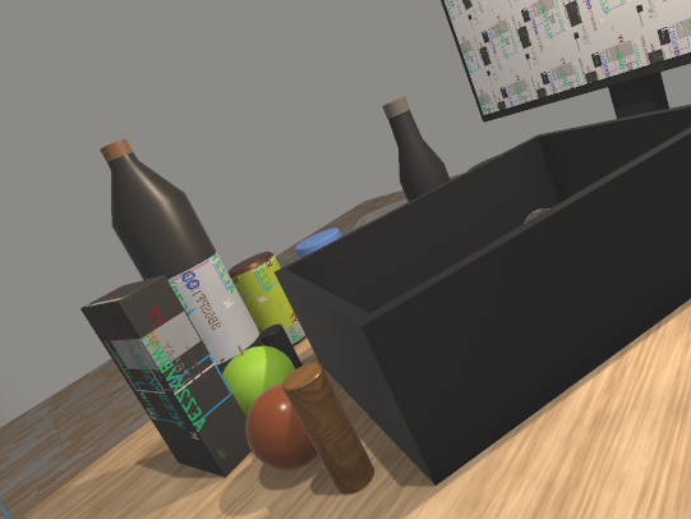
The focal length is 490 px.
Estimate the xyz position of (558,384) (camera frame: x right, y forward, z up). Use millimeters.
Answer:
(149, 336, -87)

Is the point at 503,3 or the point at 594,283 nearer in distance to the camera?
the point at 594,283

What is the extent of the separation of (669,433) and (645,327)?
11.1 cm

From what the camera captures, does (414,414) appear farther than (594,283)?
No

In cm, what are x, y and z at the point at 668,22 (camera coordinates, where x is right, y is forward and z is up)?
(35.3, 52.2, 25.8)

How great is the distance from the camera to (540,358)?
12.91 inches

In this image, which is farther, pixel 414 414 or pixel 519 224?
pixel 519 224

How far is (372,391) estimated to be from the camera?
0.35 meters

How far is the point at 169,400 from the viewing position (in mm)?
419

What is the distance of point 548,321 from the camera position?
32.7cm

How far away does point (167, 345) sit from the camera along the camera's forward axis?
1.332 ft

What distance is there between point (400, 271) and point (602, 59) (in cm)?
37.7

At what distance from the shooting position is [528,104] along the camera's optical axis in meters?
0.75

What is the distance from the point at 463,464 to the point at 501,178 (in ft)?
1.26

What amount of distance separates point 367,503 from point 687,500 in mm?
183

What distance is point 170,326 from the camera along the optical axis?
410 mm

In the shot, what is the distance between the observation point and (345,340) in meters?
0.35
